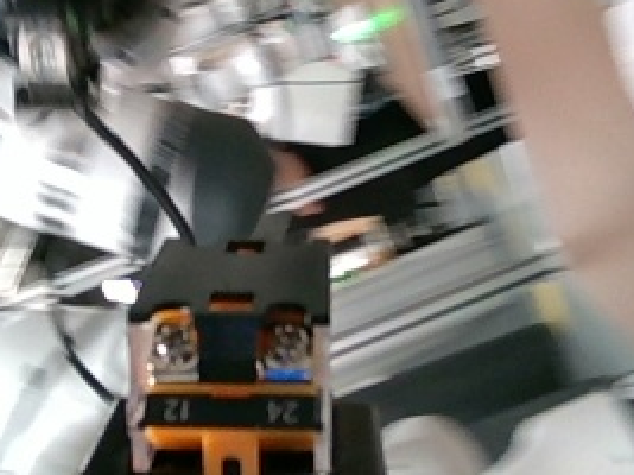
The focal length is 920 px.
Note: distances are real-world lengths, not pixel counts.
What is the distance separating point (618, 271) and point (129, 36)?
1.067 meters

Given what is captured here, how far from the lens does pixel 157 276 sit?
0.455 feet

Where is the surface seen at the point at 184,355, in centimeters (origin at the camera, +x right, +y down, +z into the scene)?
(-1.9, 1.6, 13.1)

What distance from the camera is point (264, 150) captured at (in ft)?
1.247

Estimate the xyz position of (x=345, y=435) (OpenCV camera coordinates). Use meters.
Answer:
(0.004, 0.030, 0.148)

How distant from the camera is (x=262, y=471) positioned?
0.435 ft

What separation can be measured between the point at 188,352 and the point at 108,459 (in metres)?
0.023

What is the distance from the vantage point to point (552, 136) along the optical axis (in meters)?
1.329

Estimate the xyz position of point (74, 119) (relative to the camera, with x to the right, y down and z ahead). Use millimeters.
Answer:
(-88, -43, 330)

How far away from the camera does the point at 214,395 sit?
0.426 ft

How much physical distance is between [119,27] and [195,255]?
207 millimetres

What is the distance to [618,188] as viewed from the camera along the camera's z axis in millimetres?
1128

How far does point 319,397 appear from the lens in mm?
129

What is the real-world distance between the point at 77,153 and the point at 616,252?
1039 millimetres

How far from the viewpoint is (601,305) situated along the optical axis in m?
1.437

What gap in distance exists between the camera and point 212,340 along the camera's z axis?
0.426 ft
